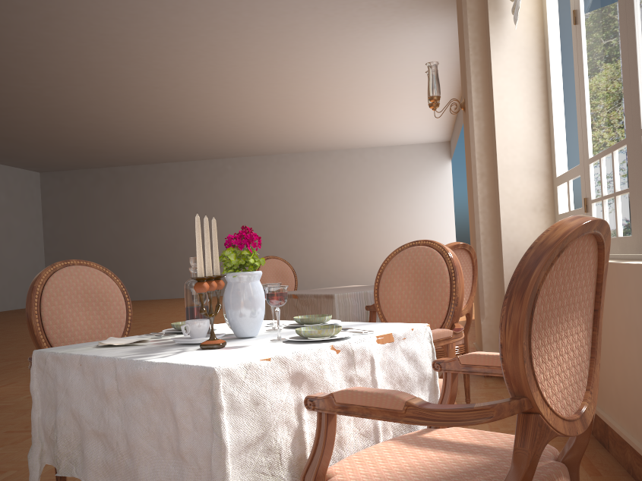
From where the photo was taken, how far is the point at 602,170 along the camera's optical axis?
320 cm

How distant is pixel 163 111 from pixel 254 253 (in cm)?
1232

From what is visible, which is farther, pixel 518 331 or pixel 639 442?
pixel 639 442

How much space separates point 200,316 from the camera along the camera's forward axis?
6.01 ft

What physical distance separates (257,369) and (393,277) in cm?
126

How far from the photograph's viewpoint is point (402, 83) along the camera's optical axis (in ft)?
40.2

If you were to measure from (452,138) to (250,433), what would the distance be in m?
17.0

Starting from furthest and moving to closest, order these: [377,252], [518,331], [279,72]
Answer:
[377,252] > [279,72] > [518,331]

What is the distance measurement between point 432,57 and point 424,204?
8.49m

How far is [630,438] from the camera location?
2.40 meters

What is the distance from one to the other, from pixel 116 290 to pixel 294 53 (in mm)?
8224

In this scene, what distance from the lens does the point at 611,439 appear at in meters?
2.71

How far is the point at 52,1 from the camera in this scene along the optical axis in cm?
788

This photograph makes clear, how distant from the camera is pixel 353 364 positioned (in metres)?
1.62

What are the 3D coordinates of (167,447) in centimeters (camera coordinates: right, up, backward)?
(-33, -44, -144)

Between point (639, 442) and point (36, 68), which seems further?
point (36, 68)

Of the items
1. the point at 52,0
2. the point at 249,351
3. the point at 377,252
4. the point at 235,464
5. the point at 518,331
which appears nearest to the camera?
the point at 518,331

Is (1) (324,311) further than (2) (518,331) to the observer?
Yes

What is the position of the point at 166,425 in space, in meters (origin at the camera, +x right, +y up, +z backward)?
(-0.33, -0.40, -1.44)

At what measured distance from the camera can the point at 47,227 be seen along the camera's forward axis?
67.6 ft

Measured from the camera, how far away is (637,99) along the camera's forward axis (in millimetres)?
2629

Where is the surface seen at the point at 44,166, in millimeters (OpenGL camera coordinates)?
(-7859, 2101, -19547)

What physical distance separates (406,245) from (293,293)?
1.72 meters
